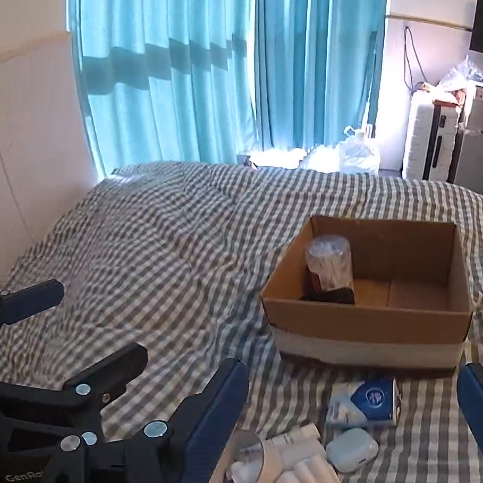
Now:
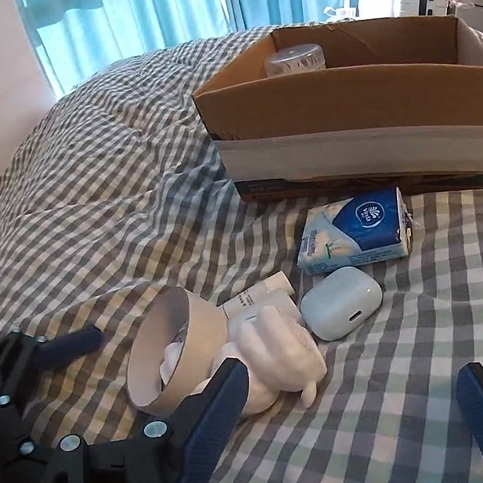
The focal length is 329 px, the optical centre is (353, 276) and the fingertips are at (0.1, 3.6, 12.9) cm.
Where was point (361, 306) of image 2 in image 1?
[365, 455]
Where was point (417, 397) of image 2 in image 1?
out of view
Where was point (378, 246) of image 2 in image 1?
[378, 419]
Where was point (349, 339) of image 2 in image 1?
[357, 474]
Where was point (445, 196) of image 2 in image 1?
[425, 384]
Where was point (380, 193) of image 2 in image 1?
[382, 382]
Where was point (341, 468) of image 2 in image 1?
out of view
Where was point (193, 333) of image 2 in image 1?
[266, 465]
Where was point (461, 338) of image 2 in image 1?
[420, 481]
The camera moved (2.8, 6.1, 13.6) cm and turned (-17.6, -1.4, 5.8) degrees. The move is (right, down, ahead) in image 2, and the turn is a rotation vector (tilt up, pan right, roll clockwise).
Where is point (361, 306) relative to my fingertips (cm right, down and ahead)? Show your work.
Same point in image 1: (365, 455)
Lens distortion: too large to triangulate
Depth by eye ≈ 19.2 cm
Right of the camera = (x − centre x) × depth ÷ focal length = (361 − 353) × 19.2 ÷ 329 = 0.5 cm
Down from the camera = (y − centre y) × depth ÷ focal length = (306 − 276) × 19.2 ÷ 329 = 1.8 cm
Offset = (right, down, depth) − fingertips = (0.5, 1.8, 19.2) − (0.1, 3.6, 12.9) = (0.4, -1.8, 6.3) cm
Would the fingertips close on that exact spot? no
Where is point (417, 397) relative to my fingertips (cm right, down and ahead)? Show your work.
Same point in image 1: out of view, so can't triangulate
Depth by eye ≈ 12.5 cm
Right of the camera ≈ 2.6 cm
Down from the camera ≈ 4.9 cm
Offset = (right, down, depth) − fingertips = (2.6, 4.9, 12.5) − (0.1, 3.6, 12.9) = (2.5, 1.3, -0.4) cm
Would the fingertips close on that exact spot? maybe
